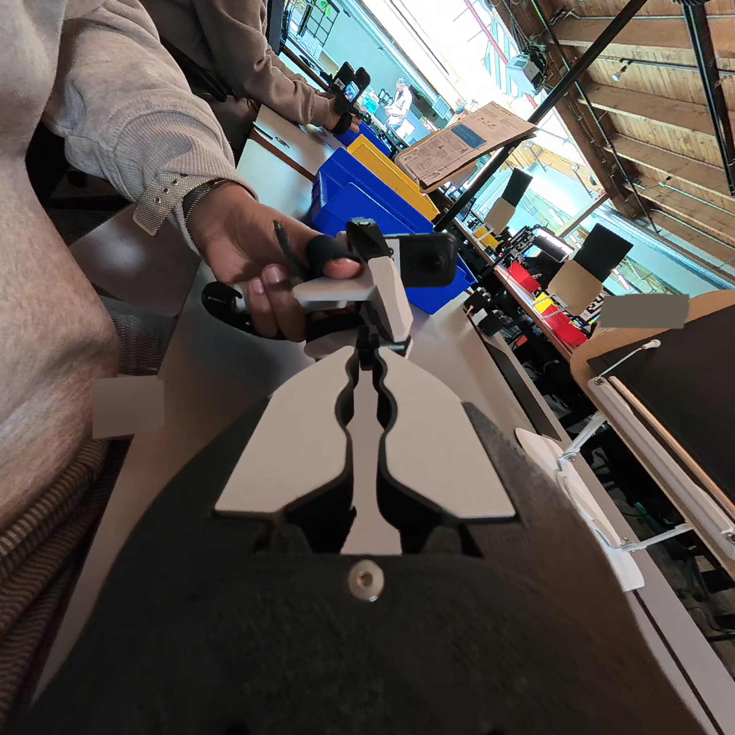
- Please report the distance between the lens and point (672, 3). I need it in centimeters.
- 321.6 centimeters.
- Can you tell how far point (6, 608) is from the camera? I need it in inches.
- 5.4 inches.
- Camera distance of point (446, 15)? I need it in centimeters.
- 464.2 centimeters.
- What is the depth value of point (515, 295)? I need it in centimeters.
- 211.5 centimeters.
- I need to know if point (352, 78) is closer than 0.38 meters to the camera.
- No.
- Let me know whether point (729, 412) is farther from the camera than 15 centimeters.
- Yes.
